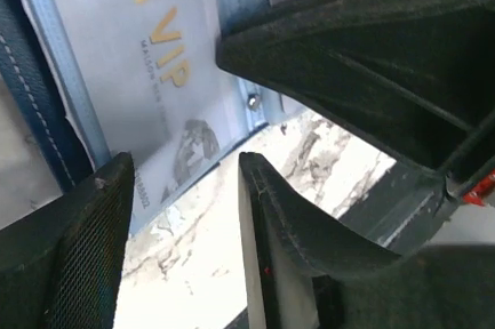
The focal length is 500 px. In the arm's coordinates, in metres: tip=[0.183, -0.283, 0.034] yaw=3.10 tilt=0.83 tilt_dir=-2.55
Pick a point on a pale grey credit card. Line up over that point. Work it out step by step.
Pale grey credit card: pixel (135, 3)
Spot straight below the gripper: (154, 143)
Error right in the picture ≈ -0.004 m
Error up in the picture ≈ 0.046 m
Picture right, in the arm's axes = (cos(yaw), sin(yaw)) = (cos(3.10), sin(3.10)) = (-0.999, 0.042)
Picture up, in the arm's axes = (-sin(yaw), cos(yaw)) = (-0.042, -0.999)
Move = error right * picture right + error up * picture up = -0.004 * (-0.999, 0.042) + 0.046 * (-0.042, -0.999) = (0.002, -0.046) m
Goal = tip + move = (0.183, -0.283) + (0.002, -0.046) = (0.185, -0.329) m
Distance to move = sqrt(0.002^2 + (-0.046)^2) = 0.046 m
Lined up before moving (within 0.02 m)? 0.046 >= 0.02, so no
